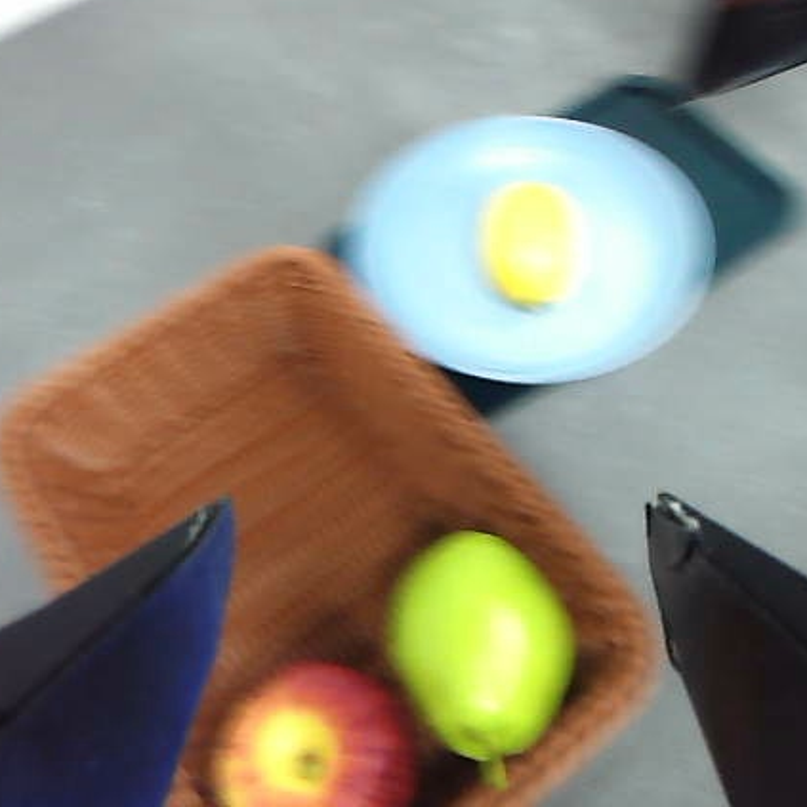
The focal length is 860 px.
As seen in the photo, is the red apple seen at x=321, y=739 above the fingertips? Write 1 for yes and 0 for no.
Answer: 0
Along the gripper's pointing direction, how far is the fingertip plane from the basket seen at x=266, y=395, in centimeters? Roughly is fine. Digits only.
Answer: 34
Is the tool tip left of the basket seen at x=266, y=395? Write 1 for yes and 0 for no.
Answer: 0
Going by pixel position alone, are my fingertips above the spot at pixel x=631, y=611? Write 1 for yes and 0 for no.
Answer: 1
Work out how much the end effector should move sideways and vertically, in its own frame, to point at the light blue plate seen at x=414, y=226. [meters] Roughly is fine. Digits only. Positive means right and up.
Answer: -0.02, -0.05
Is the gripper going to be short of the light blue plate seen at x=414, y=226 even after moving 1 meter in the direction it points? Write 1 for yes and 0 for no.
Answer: 0
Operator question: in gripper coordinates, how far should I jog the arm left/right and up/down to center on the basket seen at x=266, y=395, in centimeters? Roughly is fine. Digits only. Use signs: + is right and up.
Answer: -10, -12
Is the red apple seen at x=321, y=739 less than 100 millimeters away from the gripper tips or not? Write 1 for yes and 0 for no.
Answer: 1
